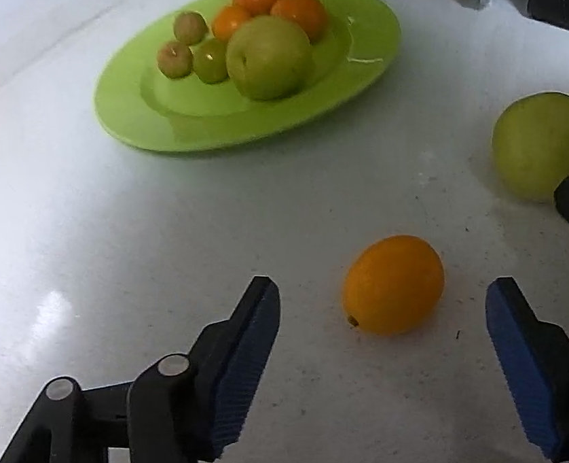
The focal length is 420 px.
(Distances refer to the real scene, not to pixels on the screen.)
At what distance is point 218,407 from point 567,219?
12.4 centimetres

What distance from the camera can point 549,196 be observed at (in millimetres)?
148

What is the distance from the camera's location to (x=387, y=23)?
25.2 centimetres

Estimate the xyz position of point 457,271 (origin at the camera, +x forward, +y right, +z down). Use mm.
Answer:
(158, 69, 17)

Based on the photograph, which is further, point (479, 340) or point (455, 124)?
point (455, 124)

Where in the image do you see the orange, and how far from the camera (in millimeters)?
(393,285), 132 millimeters

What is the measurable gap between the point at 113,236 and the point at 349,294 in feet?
0.43

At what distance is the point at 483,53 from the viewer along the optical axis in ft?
0.80

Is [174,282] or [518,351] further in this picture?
[174,282]

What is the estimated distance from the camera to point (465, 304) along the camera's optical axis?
14.8cm

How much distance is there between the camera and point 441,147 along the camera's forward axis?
199mm

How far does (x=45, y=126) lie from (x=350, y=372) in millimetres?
294

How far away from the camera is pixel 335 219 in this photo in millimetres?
186

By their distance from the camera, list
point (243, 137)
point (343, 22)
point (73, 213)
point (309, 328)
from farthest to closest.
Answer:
point (343, 22) > point (73, 213) > point (243, 137) > point (309, 328)

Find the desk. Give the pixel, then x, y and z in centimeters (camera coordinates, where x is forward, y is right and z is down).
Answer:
(48,259), at (20.7, -13.4, 2.0)

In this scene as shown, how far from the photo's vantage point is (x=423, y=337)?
146 mm

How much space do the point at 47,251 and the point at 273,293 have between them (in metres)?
0.17

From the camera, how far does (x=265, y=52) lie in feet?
0.69

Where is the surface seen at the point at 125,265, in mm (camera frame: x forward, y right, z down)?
(194, -78, 18)
